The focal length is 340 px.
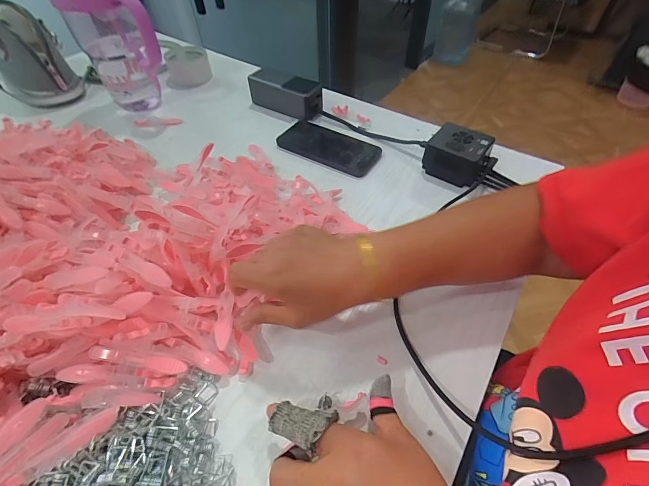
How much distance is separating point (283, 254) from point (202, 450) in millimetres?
167

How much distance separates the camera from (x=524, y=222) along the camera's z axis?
0.287 m

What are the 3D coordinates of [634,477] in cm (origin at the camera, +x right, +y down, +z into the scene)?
(15.9, 12.0, 16.6)

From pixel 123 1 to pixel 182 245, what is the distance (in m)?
0.396

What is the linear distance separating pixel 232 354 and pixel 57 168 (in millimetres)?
330

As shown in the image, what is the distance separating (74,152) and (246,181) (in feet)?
0.832

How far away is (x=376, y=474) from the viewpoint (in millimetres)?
208

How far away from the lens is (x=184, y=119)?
62.0 centimetres

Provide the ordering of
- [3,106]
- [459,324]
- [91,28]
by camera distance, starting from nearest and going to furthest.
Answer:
[459,324] < [91,28] < [3,106]

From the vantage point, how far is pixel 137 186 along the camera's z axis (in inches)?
18.86

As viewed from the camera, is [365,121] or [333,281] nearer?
[333,281]

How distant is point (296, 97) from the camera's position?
0.578m

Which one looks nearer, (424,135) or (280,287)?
(280,287)

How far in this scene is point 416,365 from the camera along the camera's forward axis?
0.312m

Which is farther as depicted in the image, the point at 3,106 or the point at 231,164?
the point at 3,106

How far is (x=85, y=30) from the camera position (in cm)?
58.4

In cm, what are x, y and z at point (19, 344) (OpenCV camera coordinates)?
(-25.0, 8.4, 29.5)

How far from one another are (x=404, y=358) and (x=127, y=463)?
233mm

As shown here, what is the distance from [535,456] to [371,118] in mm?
540

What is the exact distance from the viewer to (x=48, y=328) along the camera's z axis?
288 millimetres

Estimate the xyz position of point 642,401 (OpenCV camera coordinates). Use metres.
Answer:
(0.177, 0.088, 0.179)

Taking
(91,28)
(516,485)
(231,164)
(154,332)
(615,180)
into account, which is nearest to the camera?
(516,485)

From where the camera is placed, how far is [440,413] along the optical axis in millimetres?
288
